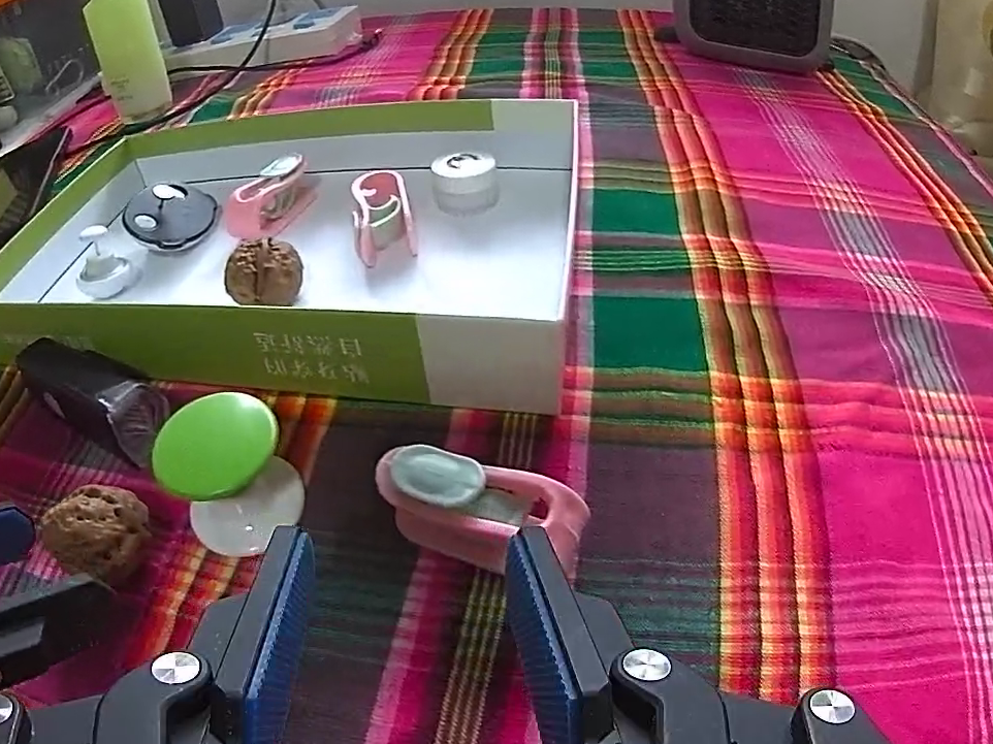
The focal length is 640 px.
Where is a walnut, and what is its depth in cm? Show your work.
Location: (266, 269)
Edges: (225, 272), (302, 272)
Apparent size = 302 − 225 = 77 px
Real size ≈ 2.8 cm
Distance from the camera = focal length × real size ÷ apparent size = 640 × 2.8 ÷ 77 = 23.3 cm
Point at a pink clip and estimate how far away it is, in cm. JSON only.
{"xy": [382, 214], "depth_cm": 24.2}
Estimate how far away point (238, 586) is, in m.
0.157
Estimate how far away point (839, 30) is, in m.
0.477
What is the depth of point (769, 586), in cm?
13.0
